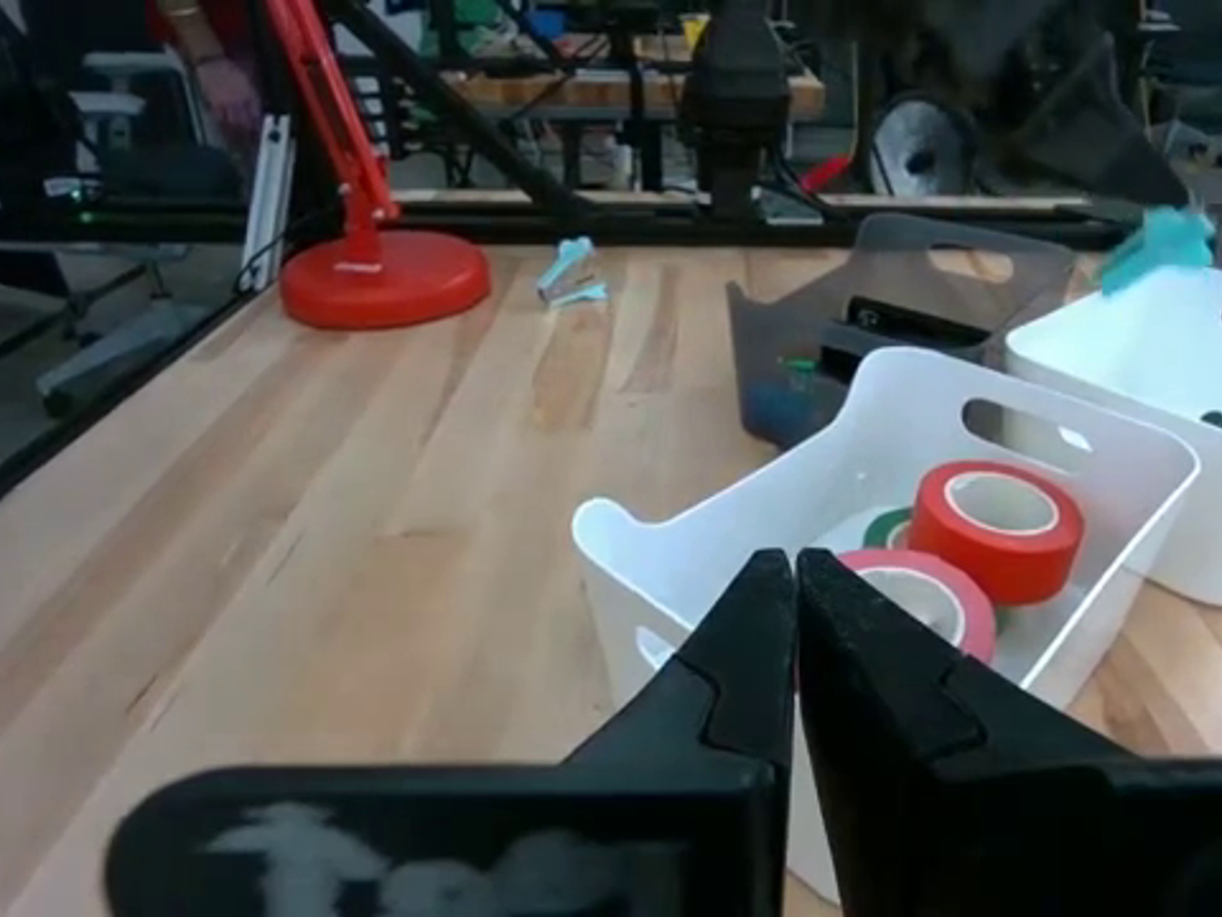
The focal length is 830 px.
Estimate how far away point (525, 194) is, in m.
0.784
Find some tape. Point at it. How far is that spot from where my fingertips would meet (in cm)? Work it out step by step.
Where the fingertips would meet: pixel (812, 603), depth ≈ 10.9 cm
Tape: pixel (999, 523), depth ≈ 30.9 cm
Forward = object depth - fingertip depth = 30.9 - 10.9 = 20.0 cm
Right of the fingertips ≈ 8.9 cm
Down from the fingertips ≈ 0.4 cm
Total distance = sqrt(forward^2 + right^2 + down^2) = sqrt(20.0^2 + 8.9^2 + 0.4^2) = 21.9 cm
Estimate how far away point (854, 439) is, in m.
0.362
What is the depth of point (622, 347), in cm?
55.1
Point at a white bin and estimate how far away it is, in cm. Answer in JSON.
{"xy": [818, 492], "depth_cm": 34.7}
